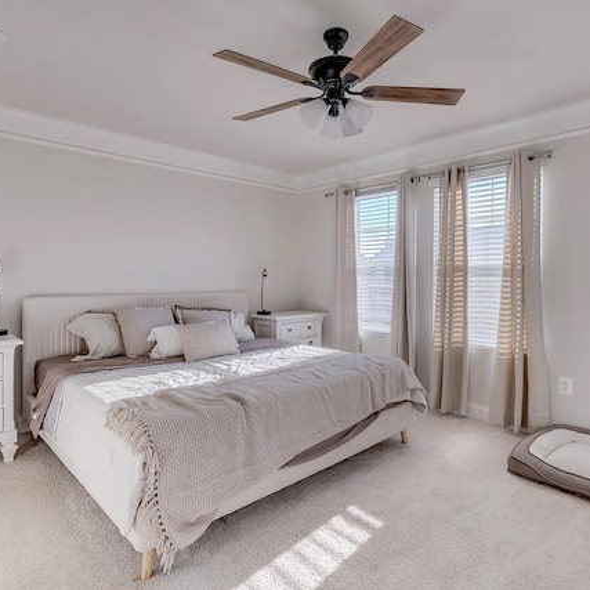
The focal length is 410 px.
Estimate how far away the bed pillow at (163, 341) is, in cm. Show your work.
Edges: (147, 339), (180, 339)
Actual span ≈ 25.1 cm
Apparent span = 180 - 147 = 33 px
Distance from the camera = focal length · actual span / apparent span = 410 · 25.1 / 33 = 311.8 cm
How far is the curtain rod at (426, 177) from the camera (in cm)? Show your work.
Edges: (409, 179), (443, 174)
Actual span ≈ 32.8 cm
Apparent span = √((443 - 409)² + (179 - 174)²) = 34 px
Distance from the camera = focal length · actual span / apparent span = 410 · 32.8 / 34 = 395.5 cm
